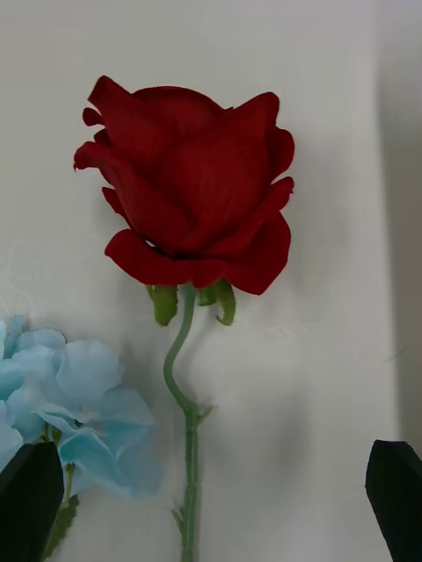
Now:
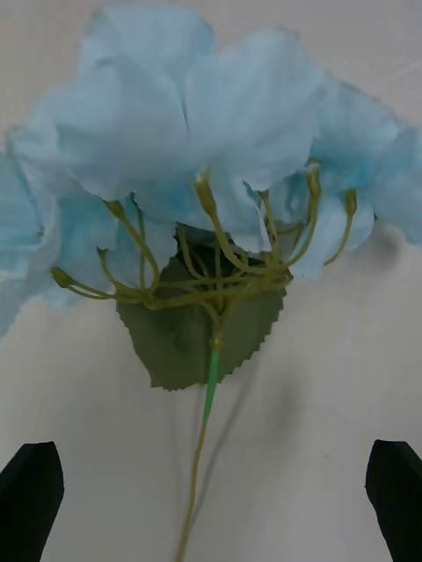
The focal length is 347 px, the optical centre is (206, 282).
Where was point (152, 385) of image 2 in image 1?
out of view
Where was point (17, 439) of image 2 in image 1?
out of view
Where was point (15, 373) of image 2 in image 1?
out of view
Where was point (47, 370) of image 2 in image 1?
out of view
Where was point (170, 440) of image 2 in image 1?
out of view
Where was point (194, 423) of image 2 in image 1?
out of view
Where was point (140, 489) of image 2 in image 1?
out of view
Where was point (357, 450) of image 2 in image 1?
out of view
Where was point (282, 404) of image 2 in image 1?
out of view
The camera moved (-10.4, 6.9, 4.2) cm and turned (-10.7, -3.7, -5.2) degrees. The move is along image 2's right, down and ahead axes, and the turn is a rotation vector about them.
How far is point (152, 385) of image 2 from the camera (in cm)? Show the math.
Same point in image 1: out of view, so can't triangulate
Estimated depth ≈ 19.5 cm
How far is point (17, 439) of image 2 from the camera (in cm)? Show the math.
Same point in image 1: out of view, so can't triangulate
Estimated depth ≈ 23.1 cm
